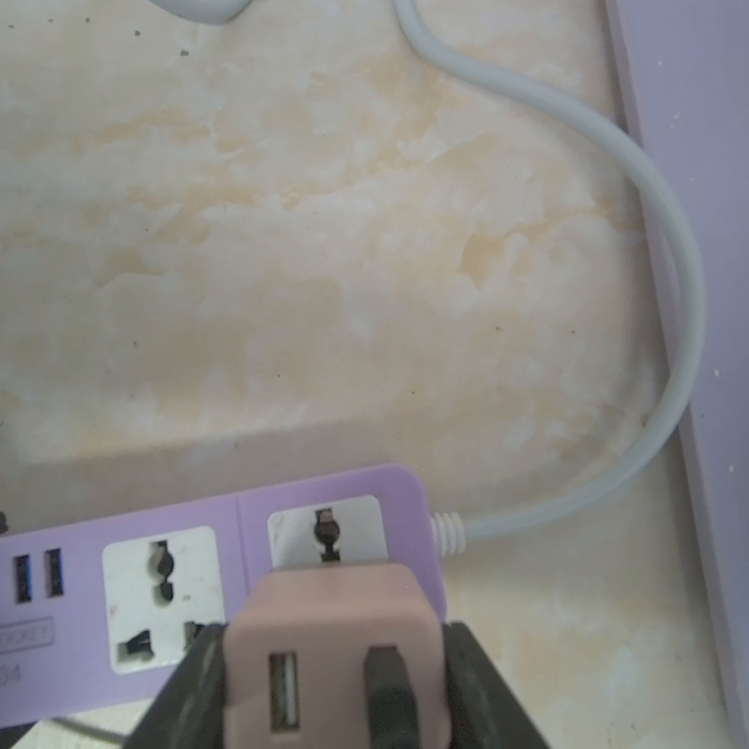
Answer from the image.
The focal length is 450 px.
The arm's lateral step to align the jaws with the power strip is 3 inches to the left.
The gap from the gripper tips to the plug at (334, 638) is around 1 inch.
